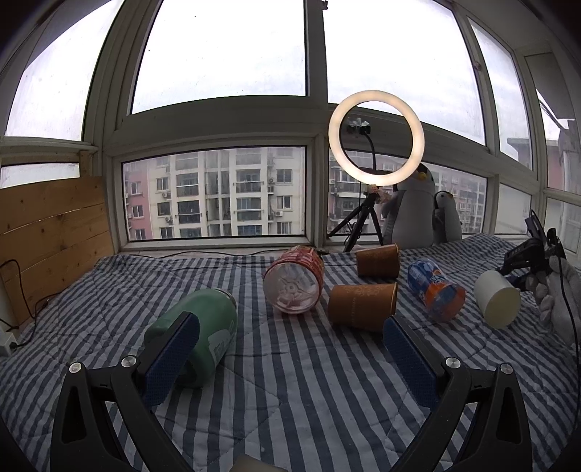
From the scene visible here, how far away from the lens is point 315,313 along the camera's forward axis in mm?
316

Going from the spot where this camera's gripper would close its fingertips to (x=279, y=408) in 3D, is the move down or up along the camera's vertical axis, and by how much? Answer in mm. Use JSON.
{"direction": "down", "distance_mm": 107}

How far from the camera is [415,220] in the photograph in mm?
594

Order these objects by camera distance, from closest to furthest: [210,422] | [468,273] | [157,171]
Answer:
[210,422], [468,273], [157,171]

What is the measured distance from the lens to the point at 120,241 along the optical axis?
59.7 cm

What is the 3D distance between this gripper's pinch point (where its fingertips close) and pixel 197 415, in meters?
0.14

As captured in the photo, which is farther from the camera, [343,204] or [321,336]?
[343,204]

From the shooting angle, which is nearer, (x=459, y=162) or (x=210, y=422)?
(x=210, y=422)

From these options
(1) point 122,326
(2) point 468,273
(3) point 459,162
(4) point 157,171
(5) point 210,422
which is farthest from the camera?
(3) point 459,162

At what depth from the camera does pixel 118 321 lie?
0.25 meters

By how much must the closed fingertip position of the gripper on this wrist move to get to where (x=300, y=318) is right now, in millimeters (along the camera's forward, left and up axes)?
(175, -13, -65)

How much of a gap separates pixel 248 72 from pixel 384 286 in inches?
26.51

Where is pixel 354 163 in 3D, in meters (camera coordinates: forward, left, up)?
(0.561, -0.169, 0.229)

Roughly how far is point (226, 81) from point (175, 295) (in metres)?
0.60

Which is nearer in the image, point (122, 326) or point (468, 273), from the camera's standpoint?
point (122, 326)

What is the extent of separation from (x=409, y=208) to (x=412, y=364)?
62.9 centimetres

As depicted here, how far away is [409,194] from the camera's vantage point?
23.39 inches

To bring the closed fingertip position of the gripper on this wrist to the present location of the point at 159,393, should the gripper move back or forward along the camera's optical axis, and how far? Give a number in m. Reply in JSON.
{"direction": "back", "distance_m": 0.070}

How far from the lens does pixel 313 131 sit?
1.850ft

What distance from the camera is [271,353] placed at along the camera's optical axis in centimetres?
23.3

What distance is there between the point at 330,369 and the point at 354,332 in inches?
3.02

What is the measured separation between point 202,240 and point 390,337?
651 millimetres

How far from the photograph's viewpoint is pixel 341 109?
1.565 ft

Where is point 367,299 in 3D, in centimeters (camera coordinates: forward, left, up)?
(25.0, -8.9, -6.1)

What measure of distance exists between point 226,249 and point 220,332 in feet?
1.46

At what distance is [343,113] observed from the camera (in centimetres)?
48.4

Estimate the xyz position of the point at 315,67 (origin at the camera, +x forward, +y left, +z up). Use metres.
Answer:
(0.508, -0.069, 0.540)
